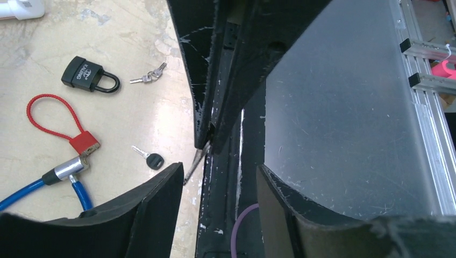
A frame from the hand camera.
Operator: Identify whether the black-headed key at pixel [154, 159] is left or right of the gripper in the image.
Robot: left
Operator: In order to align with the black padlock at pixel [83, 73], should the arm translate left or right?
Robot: left
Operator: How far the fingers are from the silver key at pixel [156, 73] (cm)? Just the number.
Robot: 37.4
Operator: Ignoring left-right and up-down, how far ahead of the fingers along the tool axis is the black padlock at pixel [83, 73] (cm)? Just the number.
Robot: 26.9
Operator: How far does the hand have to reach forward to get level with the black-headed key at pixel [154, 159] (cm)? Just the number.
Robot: 15.1
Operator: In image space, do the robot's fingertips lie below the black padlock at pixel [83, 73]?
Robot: yes
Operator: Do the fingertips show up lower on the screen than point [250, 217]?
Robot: no
